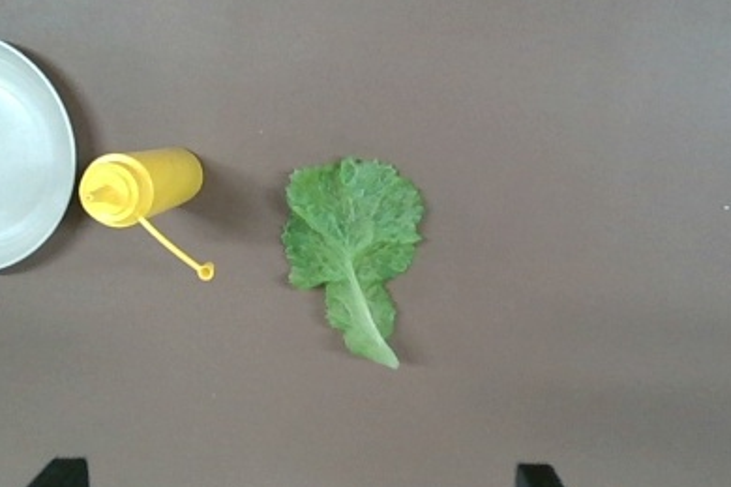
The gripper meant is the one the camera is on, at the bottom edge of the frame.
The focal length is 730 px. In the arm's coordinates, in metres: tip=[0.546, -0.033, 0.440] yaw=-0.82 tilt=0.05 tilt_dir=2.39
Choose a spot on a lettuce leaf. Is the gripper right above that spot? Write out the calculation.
Lettuce leaf: pixel (349, 236)
Spot straight below the gripper: (364, 227)
Error right in the picture ≈ -0.012 m
Error up in the picture ≈ -0.008 m
Picture right, in the arm's axes = (cos(yaw), sin(yaw)) = (cos(-0.82), sin(-0.82)) = (0.682, -0.731)
Picture up, in the arm's axes = (-sin(yaw), cos(yaw)) = (0.731, 0.682)
Move = error right × picture right + error up × picture up = -0.012 × (0.682, -0.731) + (-0.008) × (0.731, 0.682) = (-0.014, 0.003) m
New position = tip + move = (0.546, -0.033) + (-0.014, 0.003) = (0.532, -0.030) m
Length of the move = √((-0.014)² + 0.003²) = 0.014 m
Lined up (within 0.02 m)? 0.014 < 0.02, so yes
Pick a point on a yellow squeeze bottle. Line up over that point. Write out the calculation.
Yellow squeeze bottle: pixel (134, 186)
Spot straight below the gripper: (364, 227)
Error right in the picture ≈ -0.145 m
Error up in the picture ≈ 0.044 m
Picture right, in the arm's axes = (cos(yaw), sin(yaw)) = (cos(-0.82), sin(-0.82)) = (0.682, -0.731)
Picture up, in the arm's axes = (-sin(yaw), cos(yaw)) = (0.731, 0.682)
Move = error right × picture right + error up × picture up = -0.145 × (0.682, -0.731) + 0.044 × (0.731, 0.682) = (-0.067, 0.136) m
New position = tip + move = (0.546, -0.033) + (-0.067, 0.136) = (0.479, 0.103) m
Length of the move = √((-0.067)² + 0.136²) = 0.152 m
Already lined up (within 0.02 m)? 0.152 ≥ 0.02, so no
